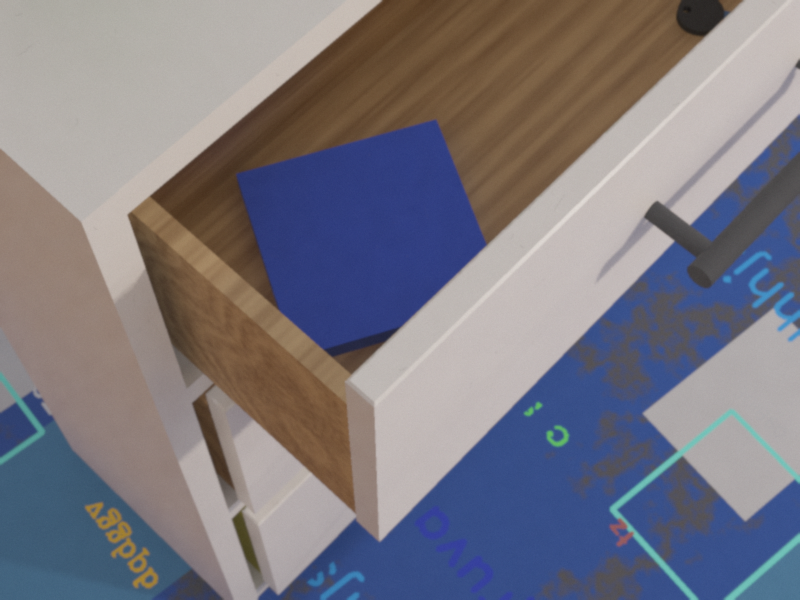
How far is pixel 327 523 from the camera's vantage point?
31.88 inches

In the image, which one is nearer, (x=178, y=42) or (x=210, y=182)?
(x=178, y=42)

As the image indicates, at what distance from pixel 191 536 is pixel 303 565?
10.3cm

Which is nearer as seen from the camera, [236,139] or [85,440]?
[236,139]

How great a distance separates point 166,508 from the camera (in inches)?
29.28

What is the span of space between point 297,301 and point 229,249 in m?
0.042

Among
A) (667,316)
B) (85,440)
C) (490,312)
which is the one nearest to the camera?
(490,312)

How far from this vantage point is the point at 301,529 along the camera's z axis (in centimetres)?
77.6

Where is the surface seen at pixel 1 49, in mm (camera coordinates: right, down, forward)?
(-125, -79, 444)

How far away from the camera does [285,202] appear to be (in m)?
0.582

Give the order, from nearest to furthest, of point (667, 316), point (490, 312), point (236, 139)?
1. point (490, 312)
2. point (236, 139)
3. point (667, 316)

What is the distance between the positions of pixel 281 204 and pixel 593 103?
0.145 metres

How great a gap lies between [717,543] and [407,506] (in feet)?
1.286

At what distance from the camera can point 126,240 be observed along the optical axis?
444mm

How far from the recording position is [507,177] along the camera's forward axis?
1.965ft

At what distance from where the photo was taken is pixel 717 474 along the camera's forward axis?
2.891 feet

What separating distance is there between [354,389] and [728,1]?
32.4 cm

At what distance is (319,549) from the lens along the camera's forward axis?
0.835 meters

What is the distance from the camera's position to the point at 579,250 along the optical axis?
18.67 inches

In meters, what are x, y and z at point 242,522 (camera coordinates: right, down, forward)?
(-0.084, 0.119, 0.753)

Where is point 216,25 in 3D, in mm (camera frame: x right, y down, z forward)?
(-58, -87, 448)

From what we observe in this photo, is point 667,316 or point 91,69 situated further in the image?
point 667,316

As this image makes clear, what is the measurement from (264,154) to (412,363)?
21.5 centimetres
